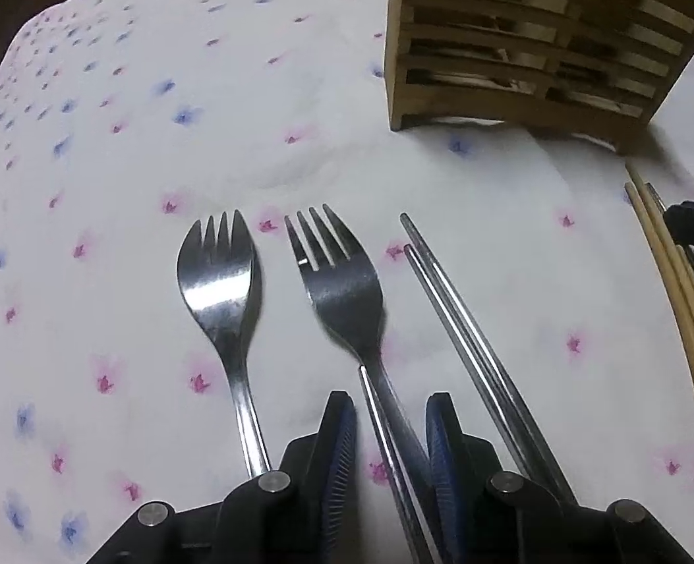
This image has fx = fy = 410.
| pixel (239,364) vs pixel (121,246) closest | pixel (239,364) |
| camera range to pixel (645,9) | 102 mm |
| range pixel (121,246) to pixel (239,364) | 78 mm |
